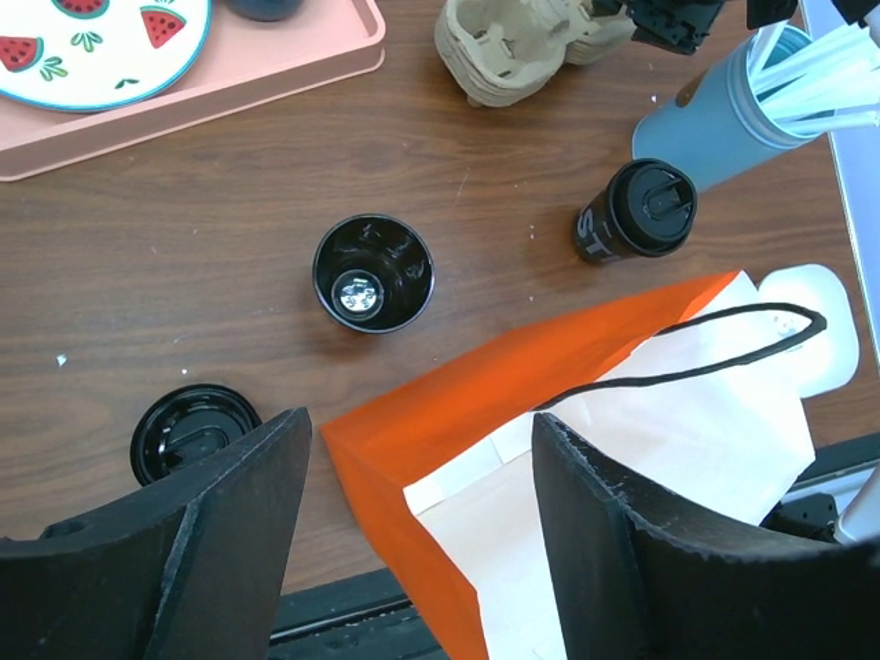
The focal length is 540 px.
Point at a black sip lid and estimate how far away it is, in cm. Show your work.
Position in the image: (637, 209)
Edge pixels: (634, 161), (677, 247)
Span in pixels = √((677 - 634)² + (247 - 161)²) = 96 px
Actual span ≈ 8.5 cm
Distance = focal length · actual span / span in pixels = 540 · 8.5 / 96 = 47.8 cm
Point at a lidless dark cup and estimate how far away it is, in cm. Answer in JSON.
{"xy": [371, 272], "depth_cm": 47.7}
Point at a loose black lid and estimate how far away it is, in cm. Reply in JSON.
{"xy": [193, 431], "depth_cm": 40.5}
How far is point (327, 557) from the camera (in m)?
0.453
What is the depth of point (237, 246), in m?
0.459
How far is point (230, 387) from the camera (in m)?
0.445
